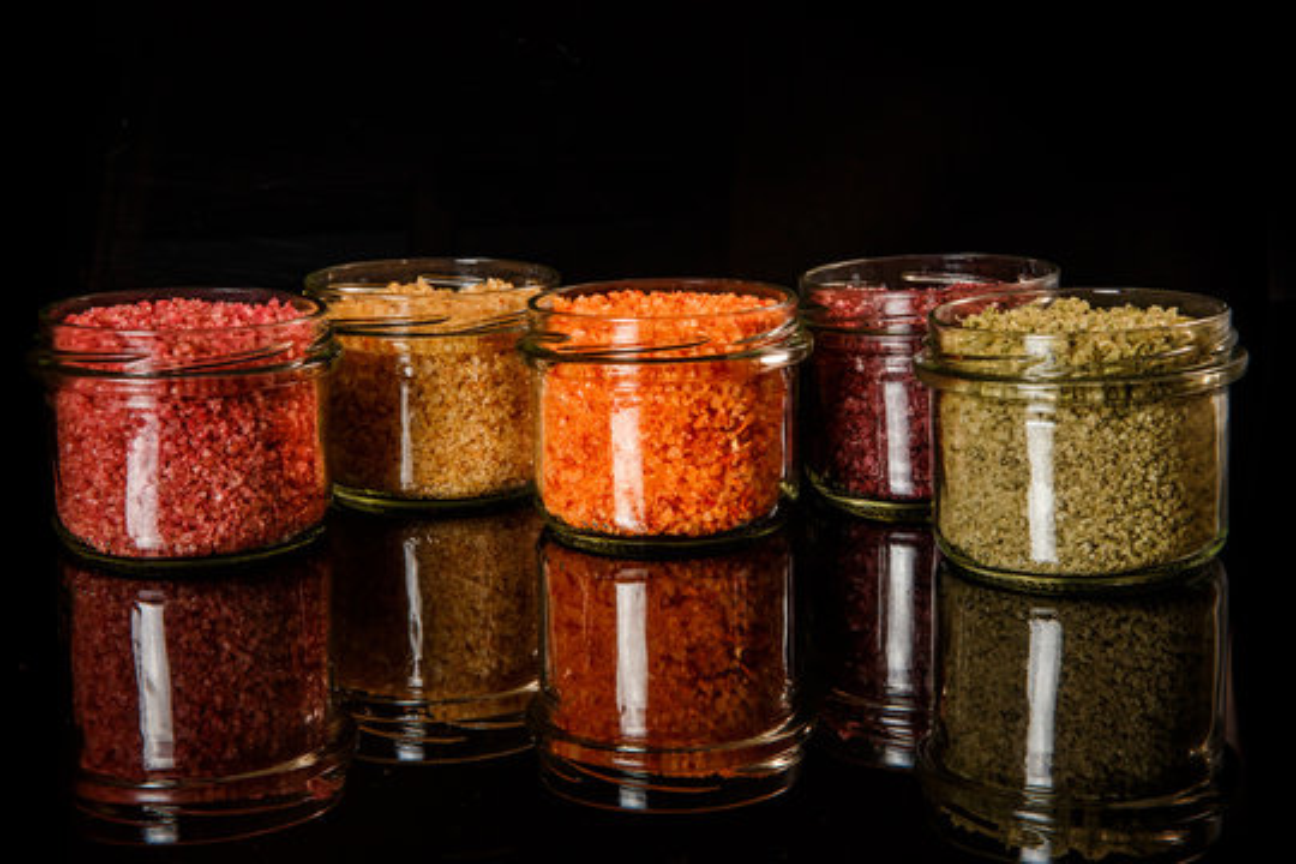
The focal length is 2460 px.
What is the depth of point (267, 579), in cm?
72.0
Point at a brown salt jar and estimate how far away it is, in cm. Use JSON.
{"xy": [430, 380], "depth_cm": 76.5}
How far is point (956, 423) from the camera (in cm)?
69.5
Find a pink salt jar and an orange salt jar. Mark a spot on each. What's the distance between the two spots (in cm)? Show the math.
Pink salt jar: pixel (188, 421), depth: about 70.7 cm
Orange salt jar: pixel (666, 409), depth: about 71.1 cm
Offset in the image plane: about 13.8 cm
Depth offset = 71.1 - 70.7 = 0.4 cm
Distance = sqrt(offset in the image plane^2 + depth offset^2) = sqrt(13.8^2 + 0.4^2) = 13.8 cm
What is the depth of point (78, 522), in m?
0.728
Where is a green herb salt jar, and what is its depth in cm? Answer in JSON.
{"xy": [1081, 430], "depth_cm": 67.0}
